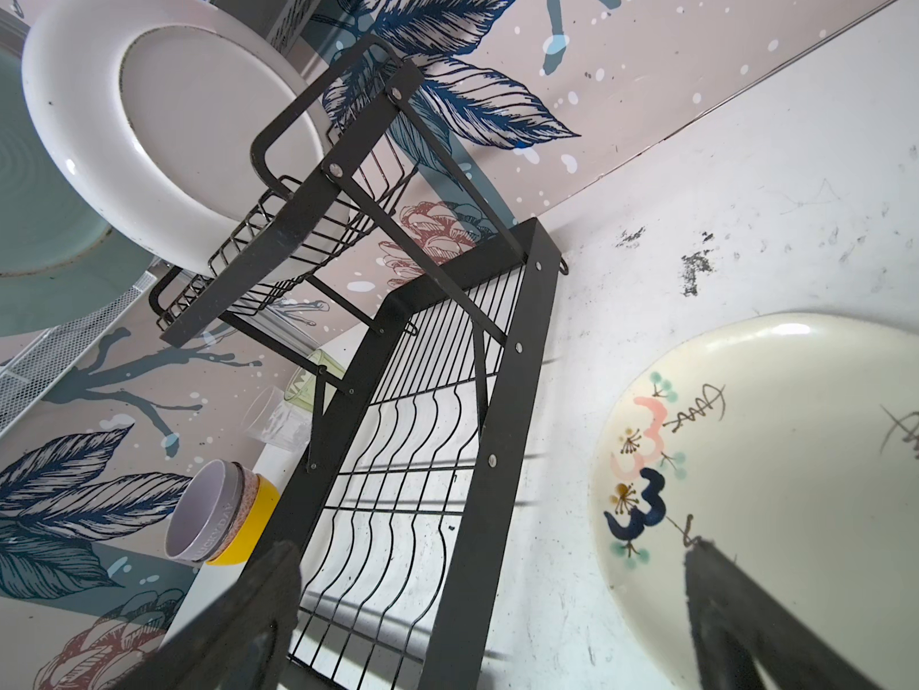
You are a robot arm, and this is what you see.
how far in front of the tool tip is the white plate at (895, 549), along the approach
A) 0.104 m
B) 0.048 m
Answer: B
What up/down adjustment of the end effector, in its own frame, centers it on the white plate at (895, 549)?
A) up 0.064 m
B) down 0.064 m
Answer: B
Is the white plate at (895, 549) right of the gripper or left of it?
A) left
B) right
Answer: B
